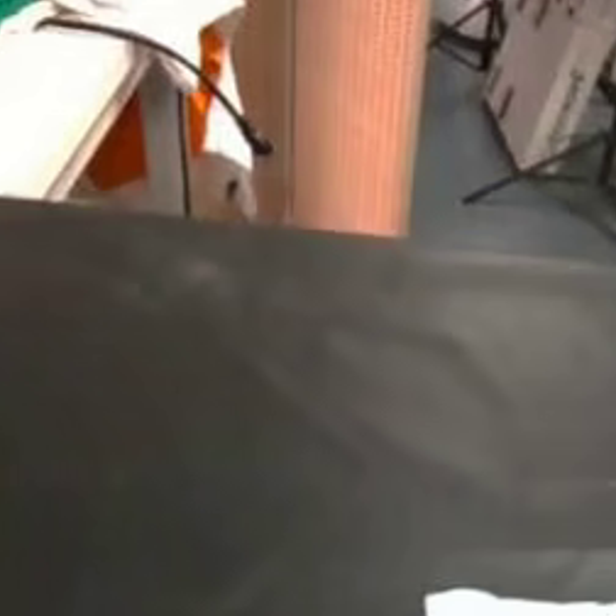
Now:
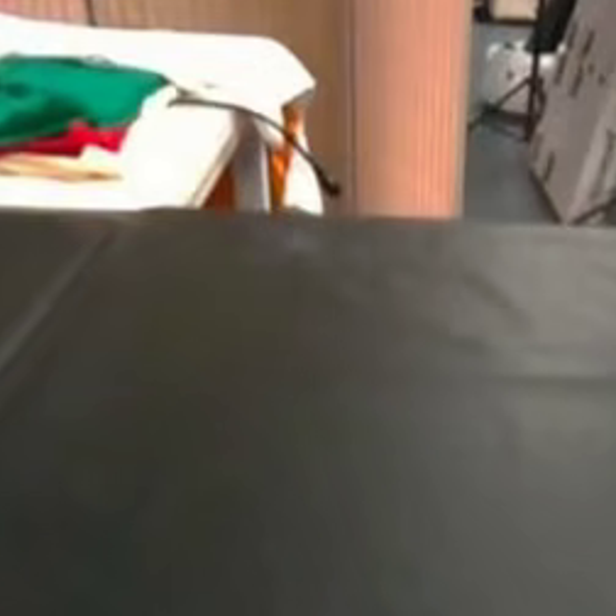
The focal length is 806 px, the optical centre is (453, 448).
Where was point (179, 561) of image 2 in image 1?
out of view
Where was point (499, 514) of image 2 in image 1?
out of view
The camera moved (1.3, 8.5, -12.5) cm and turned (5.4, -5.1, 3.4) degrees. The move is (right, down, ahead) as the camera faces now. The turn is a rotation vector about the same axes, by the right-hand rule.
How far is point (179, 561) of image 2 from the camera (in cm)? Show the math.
In image 1: out of view, so can't triangulate
Depth by eye ≈ 26.2 cm
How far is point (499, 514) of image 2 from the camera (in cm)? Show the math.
In image 1: out of view, so can't triangulate
Depth by eye ≈ 28.8 cm
